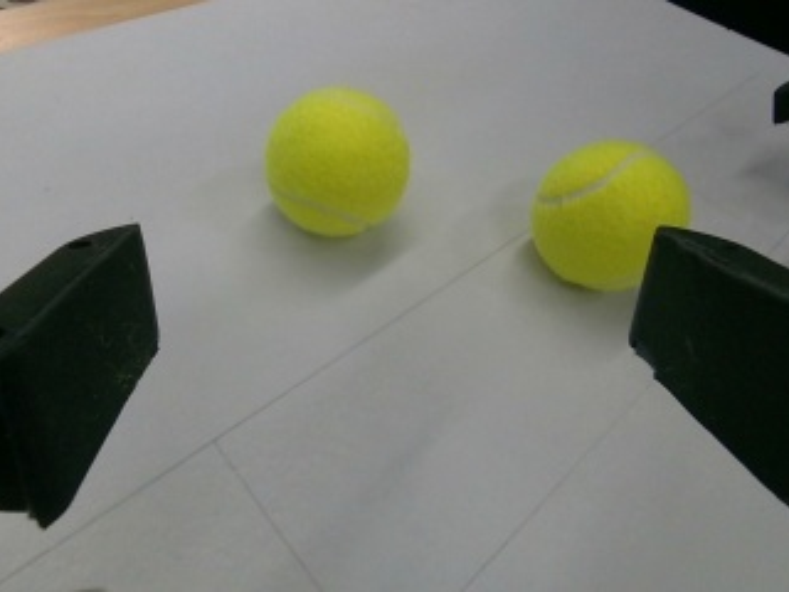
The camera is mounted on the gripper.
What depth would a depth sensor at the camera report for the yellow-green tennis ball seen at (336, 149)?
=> 21.8cm.
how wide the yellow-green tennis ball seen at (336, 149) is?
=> 6.1cm.
